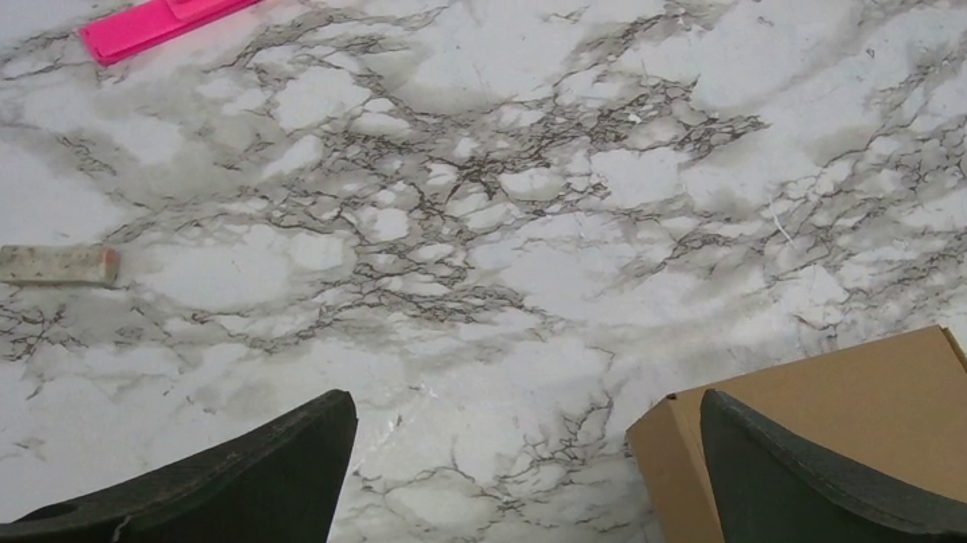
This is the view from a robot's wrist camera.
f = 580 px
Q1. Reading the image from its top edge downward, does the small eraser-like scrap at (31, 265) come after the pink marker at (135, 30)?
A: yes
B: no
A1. A: yes

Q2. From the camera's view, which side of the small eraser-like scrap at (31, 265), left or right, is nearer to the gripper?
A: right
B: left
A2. A: right

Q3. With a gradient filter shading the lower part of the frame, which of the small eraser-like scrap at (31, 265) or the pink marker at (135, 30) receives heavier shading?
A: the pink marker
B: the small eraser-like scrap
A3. B: the small eraser-like scrap

